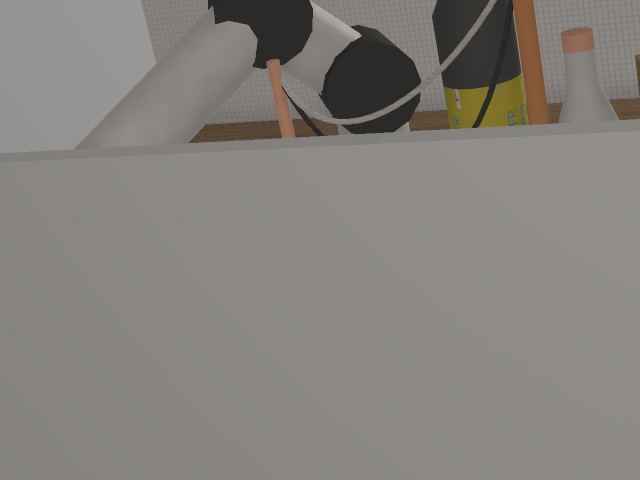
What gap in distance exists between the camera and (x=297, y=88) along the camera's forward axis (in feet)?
6.495

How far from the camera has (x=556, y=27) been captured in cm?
175.9

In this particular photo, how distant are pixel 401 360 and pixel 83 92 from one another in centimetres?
417.2

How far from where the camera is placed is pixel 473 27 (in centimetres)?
100.6

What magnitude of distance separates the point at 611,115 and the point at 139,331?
1.853 feet

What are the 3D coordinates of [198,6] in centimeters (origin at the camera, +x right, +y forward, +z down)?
(-19.4, 199.8, -37.2)

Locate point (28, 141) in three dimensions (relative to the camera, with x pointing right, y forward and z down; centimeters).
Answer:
(-114.1, 490.5, -38.5)

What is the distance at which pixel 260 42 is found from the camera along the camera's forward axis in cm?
135.5

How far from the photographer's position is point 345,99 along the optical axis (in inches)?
54.69

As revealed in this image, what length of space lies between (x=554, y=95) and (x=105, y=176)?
1.112m

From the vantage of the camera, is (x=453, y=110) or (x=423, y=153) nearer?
(x=423, y=153)

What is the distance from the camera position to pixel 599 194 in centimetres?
66.8

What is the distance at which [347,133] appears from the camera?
1439mm

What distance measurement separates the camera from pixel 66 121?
4839 mm

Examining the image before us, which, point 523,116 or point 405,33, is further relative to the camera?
point 405,33

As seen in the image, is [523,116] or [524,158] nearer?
[524,158]

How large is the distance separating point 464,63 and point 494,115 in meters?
0.067

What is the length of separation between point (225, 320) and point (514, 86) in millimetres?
661

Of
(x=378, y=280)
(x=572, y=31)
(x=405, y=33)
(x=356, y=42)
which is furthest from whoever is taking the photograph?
(x=405, y=33)

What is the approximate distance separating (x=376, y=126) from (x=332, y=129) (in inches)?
19.83

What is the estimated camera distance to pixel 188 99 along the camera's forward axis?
1.305m

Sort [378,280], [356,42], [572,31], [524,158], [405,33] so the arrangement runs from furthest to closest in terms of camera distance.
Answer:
1. [405,33]
2. [356,42]
3. [572,31]
4. [378,280]
5. [524,158]

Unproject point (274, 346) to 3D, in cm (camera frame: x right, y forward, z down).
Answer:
(-2.9, 80.6, 6.8)
